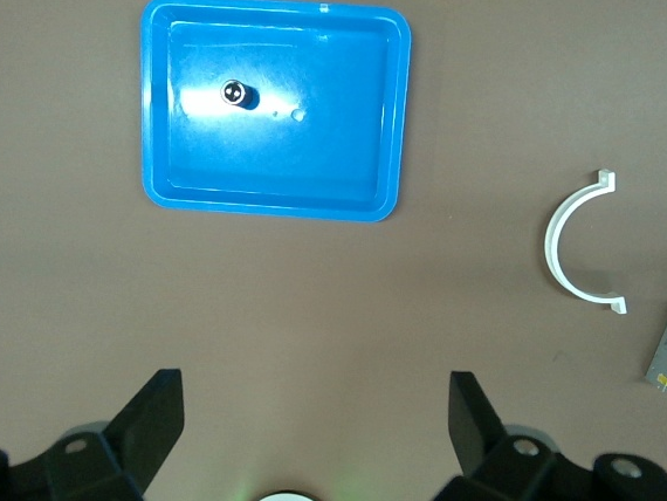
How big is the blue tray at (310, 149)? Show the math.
Physical size ≈ 33.1 cm
Opposite edges: (142, 98), (402, 116)
Apparent size = √((402 − 142)² + (116 − 98)²) = 261 px
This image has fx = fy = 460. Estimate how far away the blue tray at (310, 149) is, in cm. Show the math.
Depth = focal length × physical size ÷ apparent size = 460 × 33.1 ÷ 261 = 58.3 cm
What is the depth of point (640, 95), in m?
0.581
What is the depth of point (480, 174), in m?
0.604
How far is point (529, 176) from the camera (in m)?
0.603
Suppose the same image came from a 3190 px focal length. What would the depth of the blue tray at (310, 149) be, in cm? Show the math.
Depth = focal length × physical size ÷ apparent size = 3190 × 33.1 ÷ 261 = 404.6 cm
